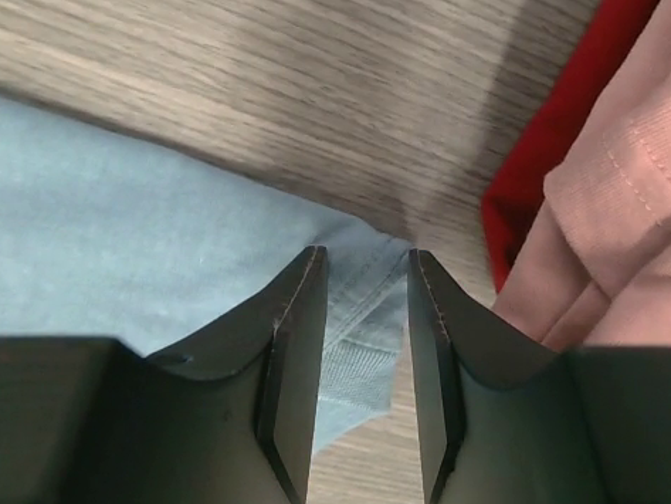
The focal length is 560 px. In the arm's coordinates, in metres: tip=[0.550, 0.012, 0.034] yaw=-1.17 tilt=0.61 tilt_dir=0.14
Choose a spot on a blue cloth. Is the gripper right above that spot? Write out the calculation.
Blue cloth: pixel (65, 227)
Where the gripper would land: (358, 243)
Gap right in the picture: about -0.078 m
Gap up in the picture: about 0.009 m
Picture right, in the arm's axes = (cos(yaw), sin(yaw)) = (cos(-1.17), sin(-1.17)) = (0.390, -0.921)
Picture up, in the arm's axes = (-sin(yaw), cos(yaw)) = (0.921, 0.390)
Move = gap right * picture right + gap up * picture up = -0.078 * (0.390, -0.921) + 0.009 * (0.921, 0.390) = (-0.022, 0.075) m
Goal = tip + move = (0.550, 0.012) + (-0.022, 0.075) = (0.528, 0.087) m
Distance to move = sqrt((-0.022)^2 + 0.075^2) = 0.078 m
Lined up (within 0.02 m)? 0.078 >= 0.02, so no
